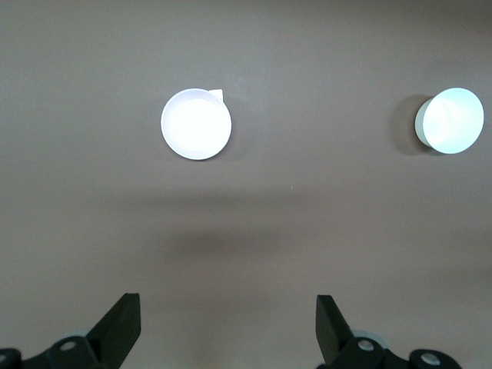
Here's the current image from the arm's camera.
Operator: fingers to the white bowl located at [195, 119] how far
(Unit: millimetres) Just the number.
Robot: 434
